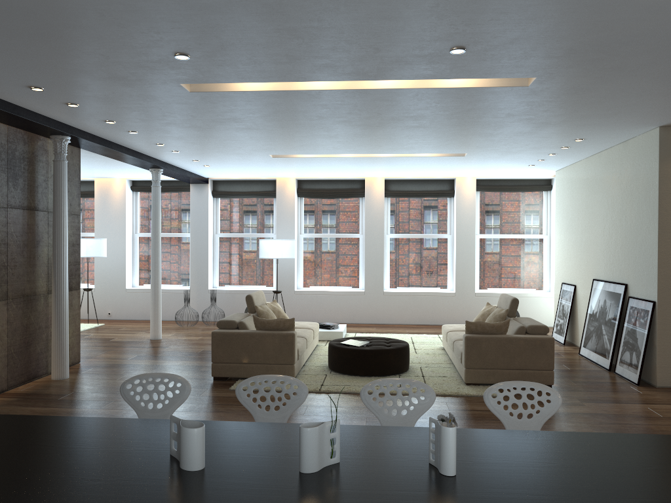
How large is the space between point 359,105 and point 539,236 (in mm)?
7484

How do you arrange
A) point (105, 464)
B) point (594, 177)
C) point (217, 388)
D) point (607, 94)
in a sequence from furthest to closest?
point (594, 177) → point (217, 388) → point (607, 94) → point (105, 464)

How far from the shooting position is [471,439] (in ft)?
8.69

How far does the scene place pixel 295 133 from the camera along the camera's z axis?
7.22m

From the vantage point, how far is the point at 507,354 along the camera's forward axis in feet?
21.6

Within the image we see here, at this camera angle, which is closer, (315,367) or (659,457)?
(659,457)

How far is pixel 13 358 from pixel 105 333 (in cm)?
416

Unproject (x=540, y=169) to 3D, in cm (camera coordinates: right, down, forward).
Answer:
(366, -147, 1039)

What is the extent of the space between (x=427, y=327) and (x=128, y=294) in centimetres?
632

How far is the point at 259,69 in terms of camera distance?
457cm

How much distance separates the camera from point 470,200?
1175 cm

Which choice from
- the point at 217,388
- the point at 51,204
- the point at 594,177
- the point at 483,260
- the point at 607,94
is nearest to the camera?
the point at 607,94

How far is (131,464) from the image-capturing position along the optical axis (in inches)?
91.5

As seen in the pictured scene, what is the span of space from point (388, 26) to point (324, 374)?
15.0 ft

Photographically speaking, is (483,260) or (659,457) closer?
(659,457)

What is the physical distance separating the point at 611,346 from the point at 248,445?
21.1ft

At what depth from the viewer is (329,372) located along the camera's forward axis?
7.30 m

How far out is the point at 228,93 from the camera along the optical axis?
5306mm

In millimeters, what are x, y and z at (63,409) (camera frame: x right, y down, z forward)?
(-2654, 1540, 5677)

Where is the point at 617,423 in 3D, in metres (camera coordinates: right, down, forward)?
(2.58, 1.57, 5.30)

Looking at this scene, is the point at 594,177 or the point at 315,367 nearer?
the point at 315,367

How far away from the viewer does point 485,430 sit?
2.77 meters

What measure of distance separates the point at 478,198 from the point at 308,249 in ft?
12.1
